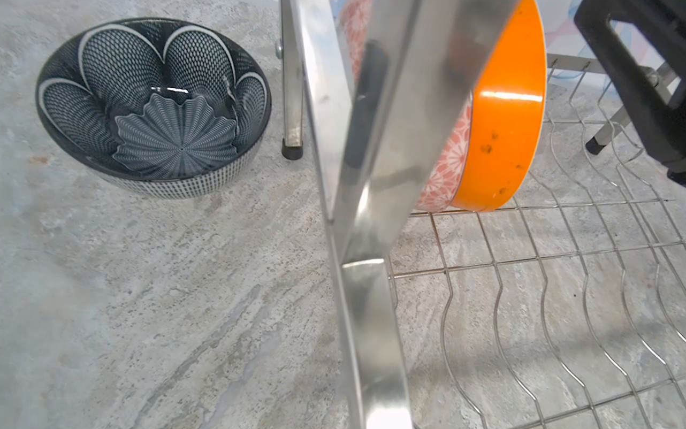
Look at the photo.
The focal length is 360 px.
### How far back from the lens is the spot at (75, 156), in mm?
197 millimeters

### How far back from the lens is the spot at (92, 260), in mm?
231 millimeters

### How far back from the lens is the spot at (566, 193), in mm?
321 millimeters

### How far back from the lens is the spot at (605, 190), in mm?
332 millimeters

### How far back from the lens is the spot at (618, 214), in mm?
318 millimeters

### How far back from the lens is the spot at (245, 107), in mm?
261 millimeters

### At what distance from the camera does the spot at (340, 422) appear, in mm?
200 millimeters

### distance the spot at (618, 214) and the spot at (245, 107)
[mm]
342 millimeters

